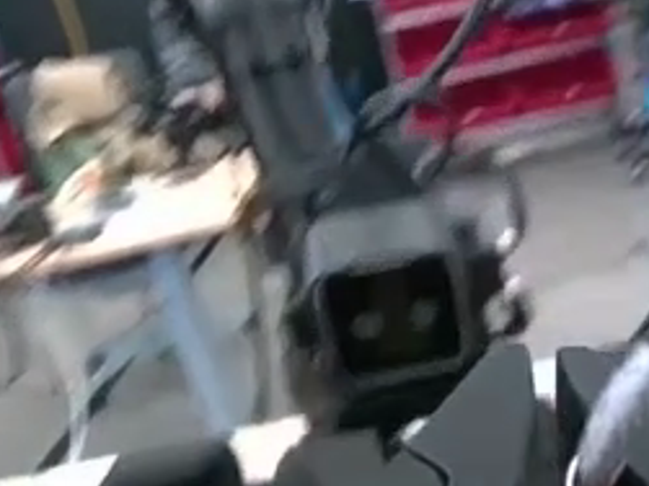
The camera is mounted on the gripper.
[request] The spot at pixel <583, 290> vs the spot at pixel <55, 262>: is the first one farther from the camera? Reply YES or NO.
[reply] YES
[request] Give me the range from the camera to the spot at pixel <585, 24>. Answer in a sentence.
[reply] In this image, the depth of the spot at pixel <585, 24> is roughly 12.9ft.
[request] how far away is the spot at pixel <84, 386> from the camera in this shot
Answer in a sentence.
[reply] The spot at pixel <84, 386> appears at a camera distance of 10.0ft.
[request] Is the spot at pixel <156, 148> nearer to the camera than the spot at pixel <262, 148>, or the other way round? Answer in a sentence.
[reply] Of the spot at pixel <262, 148> and the spot at pixel <156, 148>, the shallower in depth is the spot at pixel <262, 148>.
